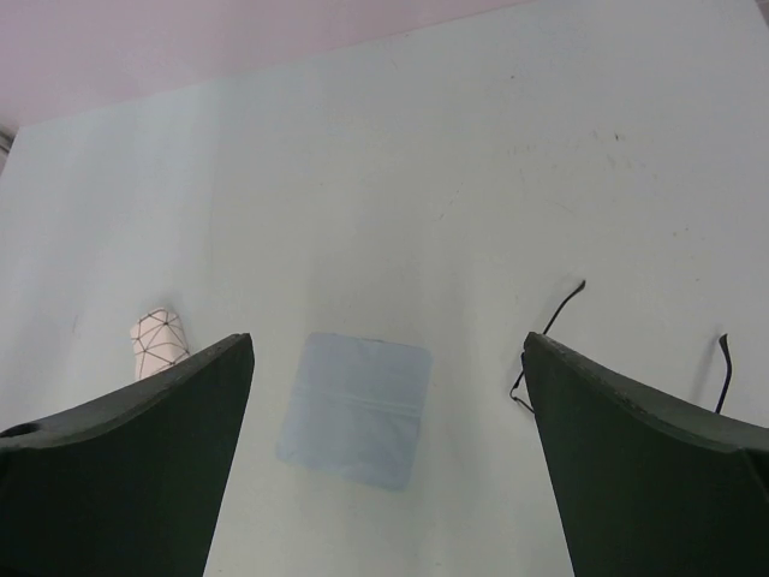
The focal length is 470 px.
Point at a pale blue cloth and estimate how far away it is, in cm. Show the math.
Position in the image: (351, 426)
Opposite edges: (340, 475), (371, 340)
Apparent span = sqrt((371 - 340)^2 + (475 - 340)^2) = 139 px
Physical span ≈ 13.4 cm
Distance = focal length * physical span / apparent span = 470 * 13.4 / 139 = 45.3 cm
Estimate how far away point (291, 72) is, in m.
0.673
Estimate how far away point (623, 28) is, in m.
0.549
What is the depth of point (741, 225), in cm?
43.1
